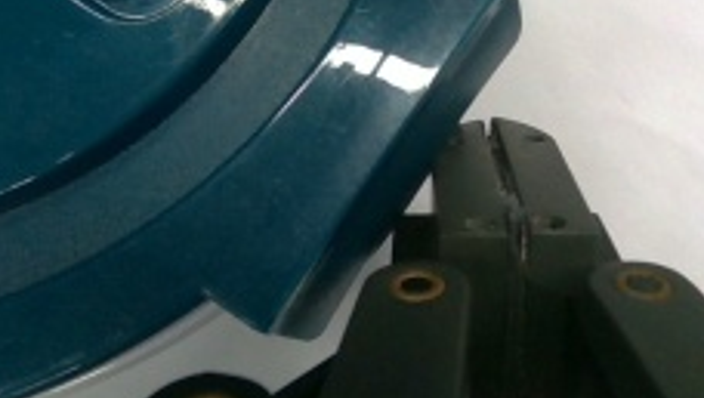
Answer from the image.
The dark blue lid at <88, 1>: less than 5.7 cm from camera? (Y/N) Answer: N
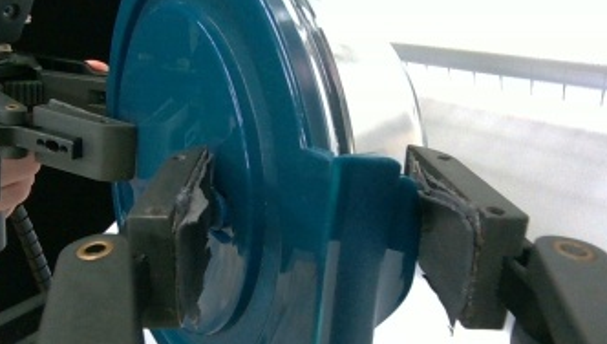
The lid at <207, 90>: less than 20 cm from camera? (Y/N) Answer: Y
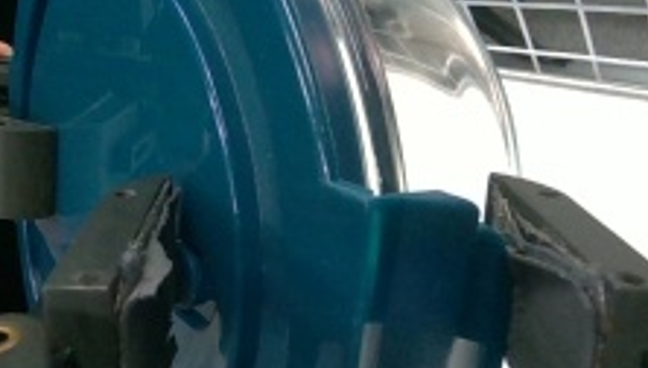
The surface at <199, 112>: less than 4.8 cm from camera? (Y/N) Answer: N
